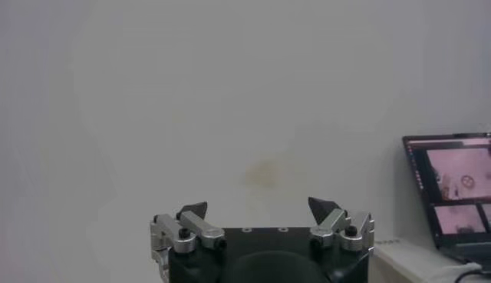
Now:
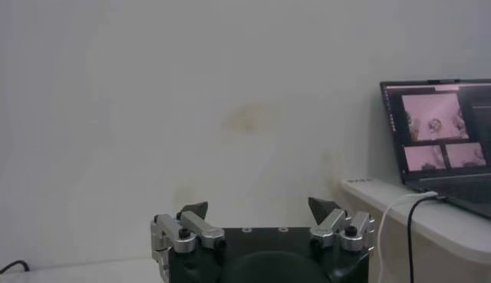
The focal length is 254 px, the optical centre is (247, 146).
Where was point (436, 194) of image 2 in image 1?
[479, 267]
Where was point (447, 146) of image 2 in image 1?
[484, 206]
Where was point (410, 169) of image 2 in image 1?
[444, 232]
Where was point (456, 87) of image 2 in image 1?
[486, 141]
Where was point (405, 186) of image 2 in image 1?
[440, 252]
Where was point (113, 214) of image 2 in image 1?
[127, 272]
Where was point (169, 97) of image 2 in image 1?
[189, 153]
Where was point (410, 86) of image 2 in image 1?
[434, 140]
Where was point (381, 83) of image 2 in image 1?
[404, 138]
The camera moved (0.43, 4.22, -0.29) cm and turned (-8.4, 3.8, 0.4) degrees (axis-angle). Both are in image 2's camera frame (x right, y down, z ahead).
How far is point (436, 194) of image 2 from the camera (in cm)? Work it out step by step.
In image 1: (479, 267)
Lens distortion: small
Without the rotation = (479, 267) rotated by (8.4, -3.8, -0.4) degrees = (439, 218)
Disparity in y = 218 - 194 = 24 px
Pixels from centre = 218 - 146 = 72 px
Depth = (focal length * move down - pixels from centre * move ahead) / disparity = (254 * 4.22 - 72 * (-0.29)) / 24 = (1071.88 - (-20.88)) / 24 = 1092.76 / 24 = 45.5 cm
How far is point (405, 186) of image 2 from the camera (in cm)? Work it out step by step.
In image 1: (440, 252)
Lens distortion: small
Without the rotation = (440, 252) rotated by (8.4, -3.8, -0.4) degrees = (407, 206)
Disparity in y = 206 - 186 = 20 px
Pixels from centre = 206 - 146 = 60 px
Depth = (focal length * move down - pixels from centre * move ahead) / disparity = (254 * 4.22 - 60 * (-0.29)) / 20 = (1071.88 - (-17.4)) / 20 = 1089.28 / 20 = 54.5 cm
